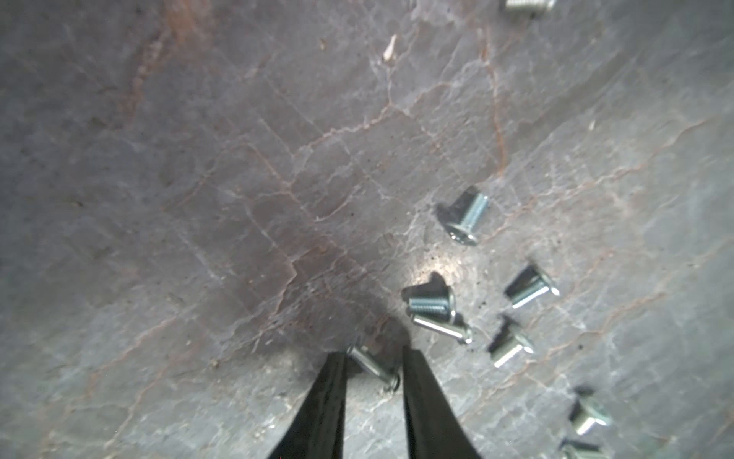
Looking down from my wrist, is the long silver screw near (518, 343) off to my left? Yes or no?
No.
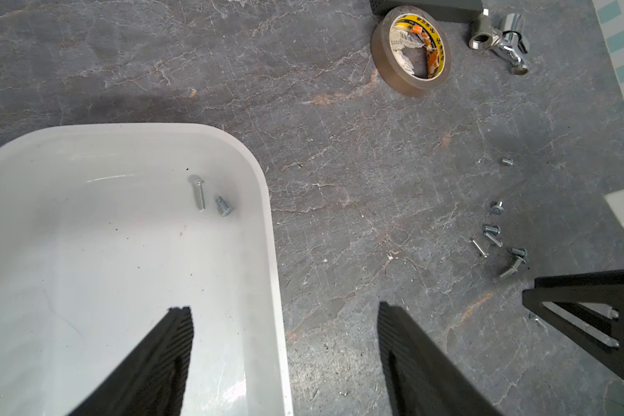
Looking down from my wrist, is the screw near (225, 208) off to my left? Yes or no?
Yes.
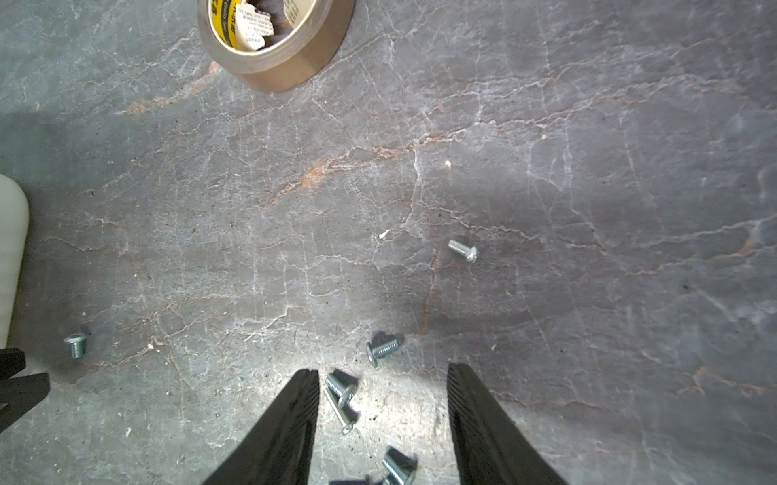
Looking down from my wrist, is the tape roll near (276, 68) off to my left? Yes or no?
Yes.
